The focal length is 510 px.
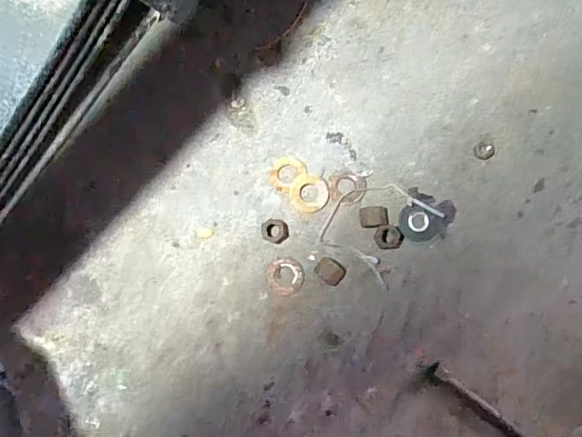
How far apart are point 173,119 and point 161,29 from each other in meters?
0.081

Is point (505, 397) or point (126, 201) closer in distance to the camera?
point (505, 397)

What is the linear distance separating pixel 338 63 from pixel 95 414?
375mm

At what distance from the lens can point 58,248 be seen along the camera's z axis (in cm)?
46.4

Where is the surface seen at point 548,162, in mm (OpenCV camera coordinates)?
(219, -48, 428)

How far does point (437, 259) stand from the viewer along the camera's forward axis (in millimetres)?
429

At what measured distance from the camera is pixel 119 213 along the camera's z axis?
462mm

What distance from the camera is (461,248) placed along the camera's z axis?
42.8 cm

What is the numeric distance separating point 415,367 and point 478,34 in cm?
29.3

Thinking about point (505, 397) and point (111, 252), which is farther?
point (111, 252)

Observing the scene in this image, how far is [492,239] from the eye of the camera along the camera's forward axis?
42.7 cm

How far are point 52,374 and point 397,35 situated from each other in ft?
1.405

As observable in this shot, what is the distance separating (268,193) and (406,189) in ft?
0.397

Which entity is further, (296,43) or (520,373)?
(296,43)

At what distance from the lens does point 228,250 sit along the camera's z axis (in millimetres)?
447

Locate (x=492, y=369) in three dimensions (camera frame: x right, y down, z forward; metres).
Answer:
(0.165, 0.124, 0.415)

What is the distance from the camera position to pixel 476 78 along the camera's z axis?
0.443 m

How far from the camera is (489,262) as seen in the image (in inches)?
16.77

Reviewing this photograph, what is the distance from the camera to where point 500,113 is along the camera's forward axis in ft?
1.438

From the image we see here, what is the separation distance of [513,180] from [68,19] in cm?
35.9

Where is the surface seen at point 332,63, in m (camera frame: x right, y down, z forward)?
(0.038, -0.140, 0.456)
